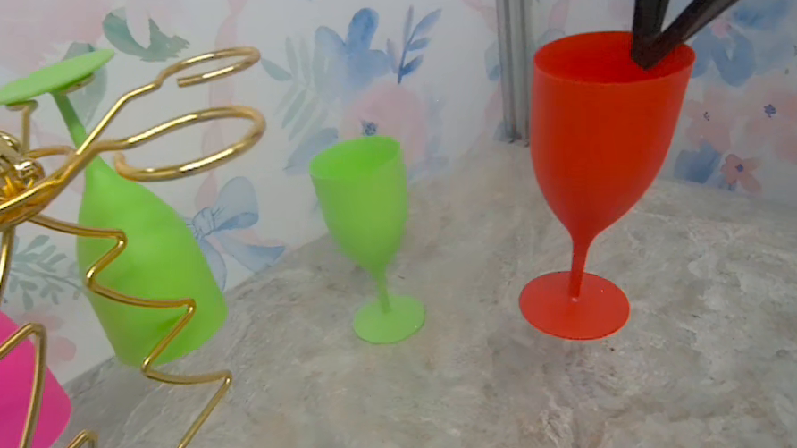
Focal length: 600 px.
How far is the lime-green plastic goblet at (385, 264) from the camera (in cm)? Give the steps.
True size ≈ 18.5 cm
Edge pixels: (349, 141), (406, 337)
Size in the image = √((406 - 349)² + (337 - 141)²) = 204 px
Depth = focal length · true size / size in the image = 600 · 18.5 / 204 = 54.4 cm
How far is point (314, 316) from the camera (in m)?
0.650
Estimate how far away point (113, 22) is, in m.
0.605
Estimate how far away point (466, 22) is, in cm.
83.0
